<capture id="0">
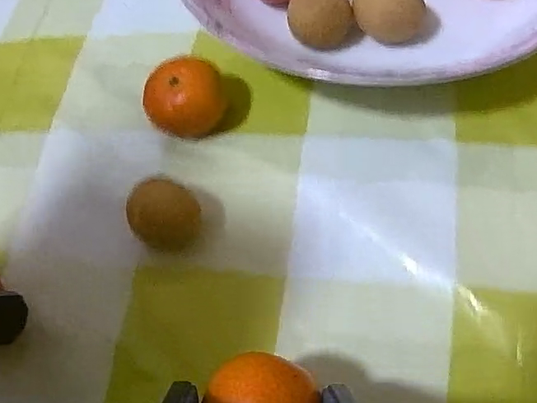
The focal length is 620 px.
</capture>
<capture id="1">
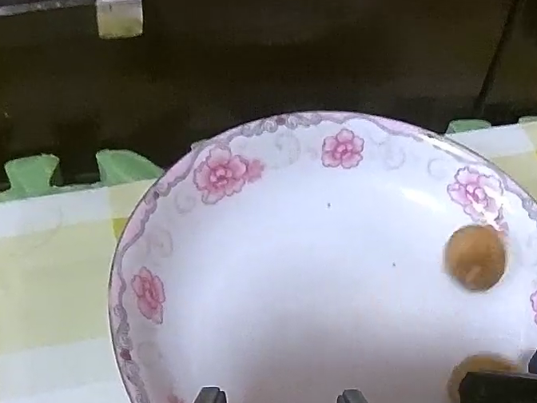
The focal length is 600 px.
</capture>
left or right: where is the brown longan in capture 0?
left
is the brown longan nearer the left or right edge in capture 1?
right
